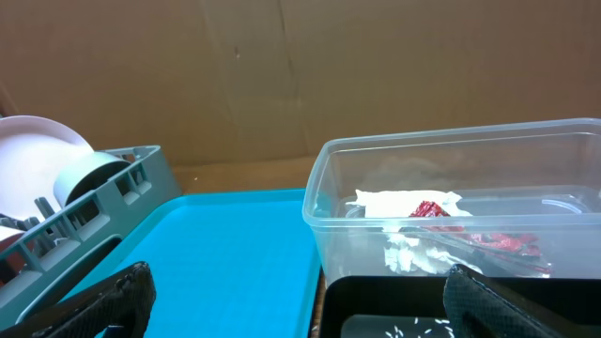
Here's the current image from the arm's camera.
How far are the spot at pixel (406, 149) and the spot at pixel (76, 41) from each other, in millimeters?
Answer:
714 millimeters.
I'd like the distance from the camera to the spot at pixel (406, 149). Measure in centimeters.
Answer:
39.7 centimeters.
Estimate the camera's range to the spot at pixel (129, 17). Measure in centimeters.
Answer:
59.9 centimeters.
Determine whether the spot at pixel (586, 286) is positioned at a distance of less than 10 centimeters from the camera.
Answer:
No.
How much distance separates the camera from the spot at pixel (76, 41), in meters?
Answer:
0.651 meters.
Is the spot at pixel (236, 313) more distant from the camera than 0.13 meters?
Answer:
Yes.
